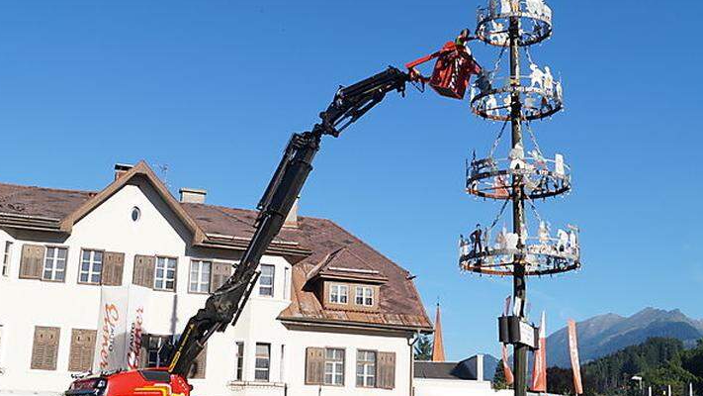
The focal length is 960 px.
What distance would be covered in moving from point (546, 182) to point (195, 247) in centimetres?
1634

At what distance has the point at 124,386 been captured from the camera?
2405 cm

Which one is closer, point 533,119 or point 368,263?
point 533,119

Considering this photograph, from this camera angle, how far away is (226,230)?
40577 mm

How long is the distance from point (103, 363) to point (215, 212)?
10.1 meters

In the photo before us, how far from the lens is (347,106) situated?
25666mm

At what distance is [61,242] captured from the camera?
36.8m

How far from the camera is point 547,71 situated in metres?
27.4

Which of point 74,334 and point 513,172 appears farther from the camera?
point 74,334

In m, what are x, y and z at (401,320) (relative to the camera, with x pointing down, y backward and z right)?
(5.19, -40.85, 2.15)

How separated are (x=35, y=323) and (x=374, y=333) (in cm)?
1351

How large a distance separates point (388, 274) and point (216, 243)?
9934 millimetres

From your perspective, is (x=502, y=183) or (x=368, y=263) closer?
(x=502, y=183)

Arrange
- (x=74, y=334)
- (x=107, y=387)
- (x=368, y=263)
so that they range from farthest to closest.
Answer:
(x=368, y=263)
(x=74, y=334)
(x=107, y=387)

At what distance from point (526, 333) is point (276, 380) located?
1498 centimetres

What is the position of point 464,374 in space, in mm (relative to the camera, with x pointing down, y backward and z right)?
(12188, -66454, 7791)

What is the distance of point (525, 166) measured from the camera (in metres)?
27.2

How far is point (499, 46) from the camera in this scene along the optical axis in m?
28.4

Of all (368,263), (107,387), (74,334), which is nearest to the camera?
(107,387)

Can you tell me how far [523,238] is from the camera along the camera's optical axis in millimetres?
26876

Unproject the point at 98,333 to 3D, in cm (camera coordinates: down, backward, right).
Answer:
(506, -3617, -949)

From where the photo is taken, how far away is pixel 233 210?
44915 millimetres

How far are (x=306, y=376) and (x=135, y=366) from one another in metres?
6.77
